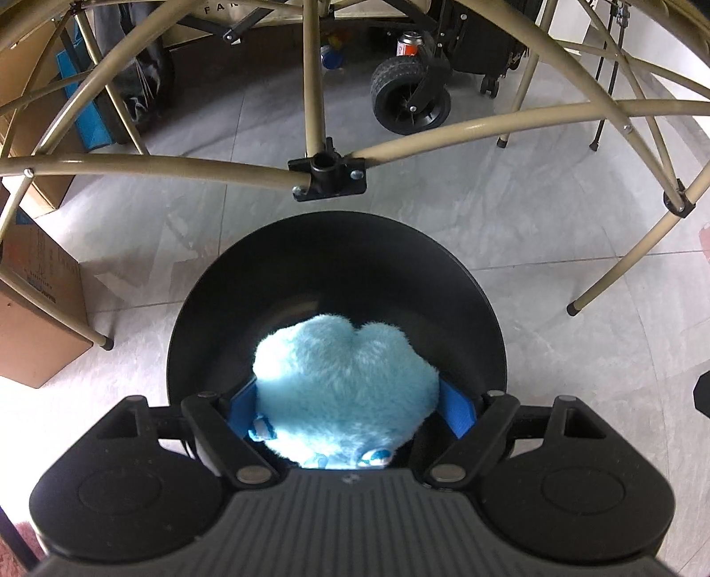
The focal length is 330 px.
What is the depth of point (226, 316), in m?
0.24
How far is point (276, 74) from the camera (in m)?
0.81
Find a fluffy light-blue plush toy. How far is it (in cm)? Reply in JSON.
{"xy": [342, 382], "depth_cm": 11.6}
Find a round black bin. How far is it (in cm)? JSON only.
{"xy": [337, 262], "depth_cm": 27.1}
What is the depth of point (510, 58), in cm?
64.5
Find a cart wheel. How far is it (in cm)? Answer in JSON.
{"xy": [407, 92], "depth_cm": 59.3}
